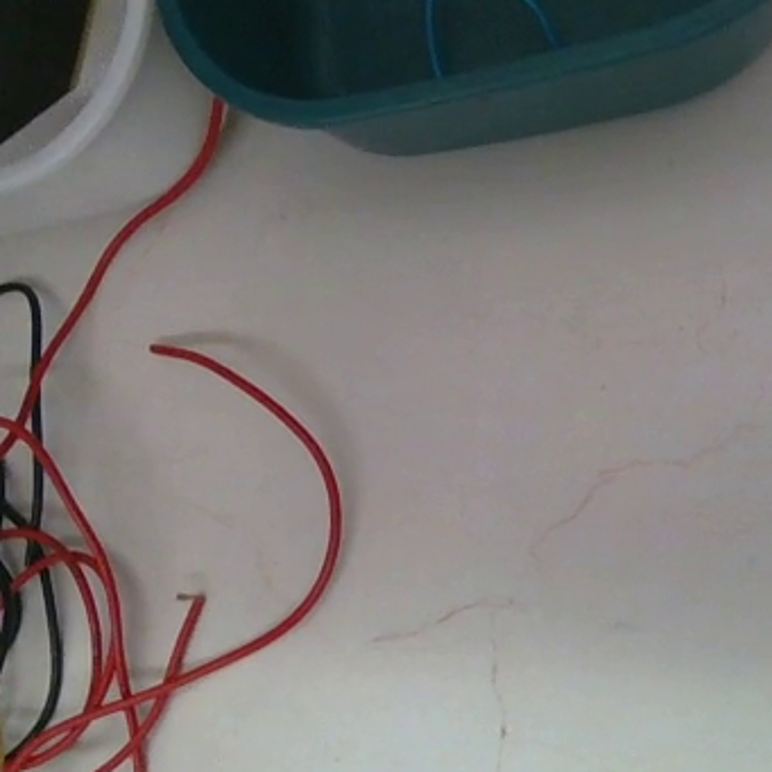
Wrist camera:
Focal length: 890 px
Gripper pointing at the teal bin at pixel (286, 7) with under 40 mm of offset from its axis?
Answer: no
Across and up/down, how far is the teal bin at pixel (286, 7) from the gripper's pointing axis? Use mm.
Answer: Move the gripper 45 mm to the left and 59 mm up.
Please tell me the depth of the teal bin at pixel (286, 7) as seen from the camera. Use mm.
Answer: The depth is 263 mm.
